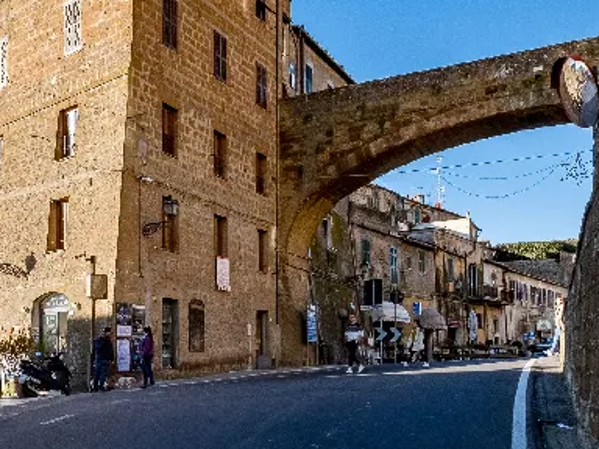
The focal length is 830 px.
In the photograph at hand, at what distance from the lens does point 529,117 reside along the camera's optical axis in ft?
82.1

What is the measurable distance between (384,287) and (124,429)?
33126 mm

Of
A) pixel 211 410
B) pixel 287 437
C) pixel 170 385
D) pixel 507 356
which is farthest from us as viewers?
pixel 507 356

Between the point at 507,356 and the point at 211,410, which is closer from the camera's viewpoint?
the point at 211,410

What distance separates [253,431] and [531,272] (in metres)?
62.0

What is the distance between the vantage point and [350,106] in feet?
90.6

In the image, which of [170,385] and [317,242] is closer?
[170,385]

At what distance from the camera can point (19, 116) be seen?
24.1m

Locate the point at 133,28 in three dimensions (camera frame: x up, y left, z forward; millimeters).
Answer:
(5134, 4395, 21695)

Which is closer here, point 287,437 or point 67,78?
point 287,437

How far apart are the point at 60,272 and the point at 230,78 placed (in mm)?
8794

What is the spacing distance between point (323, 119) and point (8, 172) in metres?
10.4

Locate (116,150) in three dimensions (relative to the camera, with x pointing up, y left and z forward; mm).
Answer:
(1936, 4756, 21166)

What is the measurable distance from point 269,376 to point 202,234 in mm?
5048

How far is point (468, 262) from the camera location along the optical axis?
5493cm

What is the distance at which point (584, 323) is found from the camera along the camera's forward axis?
9.48 meters

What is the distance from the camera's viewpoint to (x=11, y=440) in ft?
26.0

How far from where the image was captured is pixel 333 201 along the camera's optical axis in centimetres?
2929

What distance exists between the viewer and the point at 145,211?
21653 mm

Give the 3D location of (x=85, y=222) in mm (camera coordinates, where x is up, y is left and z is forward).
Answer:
(91, 5689, 21480)

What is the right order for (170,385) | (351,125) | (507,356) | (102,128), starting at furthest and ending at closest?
(507,356) > (351,125) > (102,128) > (170,385)

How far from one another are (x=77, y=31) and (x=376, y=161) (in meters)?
9.92

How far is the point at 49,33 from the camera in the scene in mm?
23748
